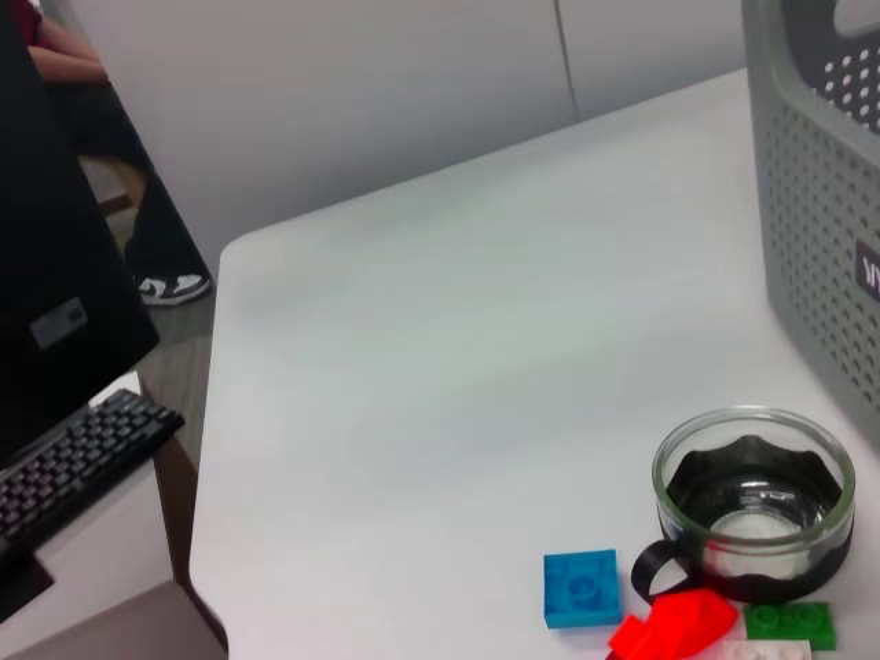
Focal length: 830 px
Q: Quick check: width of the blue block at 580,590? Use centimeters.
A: approximately 3.2 cm
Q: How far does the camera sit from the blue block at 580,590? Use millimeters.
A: approximately 355 mm
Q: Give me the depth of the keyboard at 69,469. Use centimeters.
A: approximately 82.7 cm
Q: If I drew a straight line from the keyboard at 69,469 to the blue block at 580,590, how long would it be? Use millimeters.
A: approximately 638 mm
